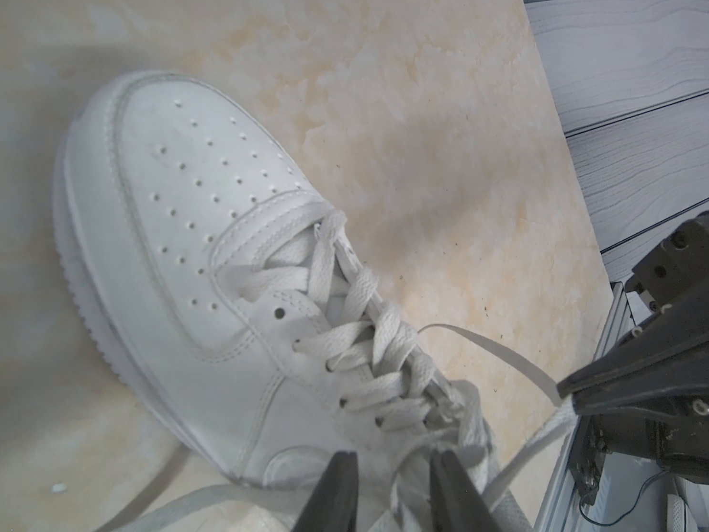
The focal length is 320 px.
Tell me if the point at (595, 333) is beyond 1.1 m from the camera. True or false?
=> False.
